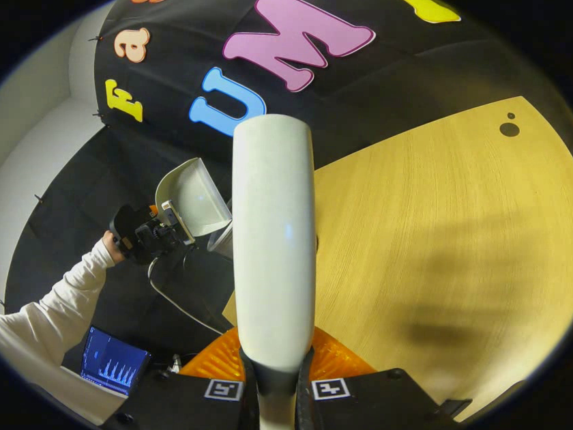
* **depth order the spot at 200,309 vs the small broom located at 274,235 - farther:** The spot at 200,309.
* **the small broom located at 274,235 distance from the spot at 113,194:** 54.3 inches.
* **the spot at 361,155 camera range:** 27.2 inches.
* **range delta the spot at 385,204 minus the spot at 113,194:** -19.4 inches.
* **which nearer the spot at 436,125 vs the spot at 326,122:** The spot at 436,125.
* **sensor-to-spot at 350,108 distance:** 22.1 inches.
